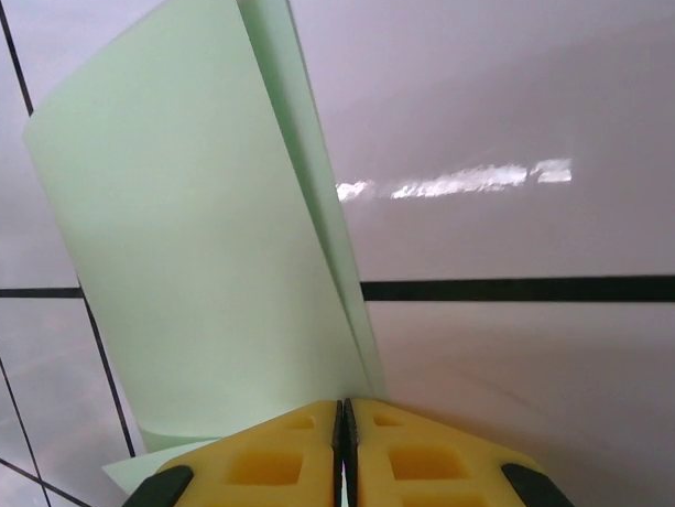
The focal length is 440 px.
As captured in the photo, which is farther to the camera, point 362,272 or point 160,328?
point 160,328

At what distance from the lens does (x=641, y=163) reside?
5.6 centimetres

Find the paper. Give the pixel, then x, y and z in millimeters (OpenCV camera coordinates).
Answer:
(195,246), at (-35, -2, 108)

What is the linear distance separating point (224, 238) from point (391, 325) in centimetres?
4.5

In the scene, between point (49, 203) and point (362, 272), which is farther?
point (49, 203)

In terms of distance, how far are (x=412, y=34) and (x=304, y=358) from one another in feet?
0.22

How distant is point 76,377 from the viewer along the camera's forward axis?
164mm

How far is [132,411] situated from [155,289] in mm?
54

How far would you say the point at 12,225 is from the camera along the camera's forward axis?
16.1 centimetres

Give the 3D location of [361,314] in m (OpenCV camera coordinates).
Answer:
(0.005, 0.012, 0.086)

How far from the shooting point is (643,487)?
65mm

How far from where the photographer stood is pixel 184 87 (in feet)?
0.32

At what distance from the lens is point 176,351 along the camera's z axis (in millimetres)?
123

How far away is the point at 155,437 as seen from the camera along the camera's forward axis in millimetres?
142

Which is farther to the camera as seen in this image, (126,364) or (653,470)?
(126,364)

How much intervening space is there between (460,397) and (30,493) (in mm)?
263

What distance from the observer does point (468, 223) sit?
0.07 m

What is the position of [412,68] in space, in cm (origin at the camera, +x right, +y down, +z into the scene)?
(1.2, -2.9, 6.9)
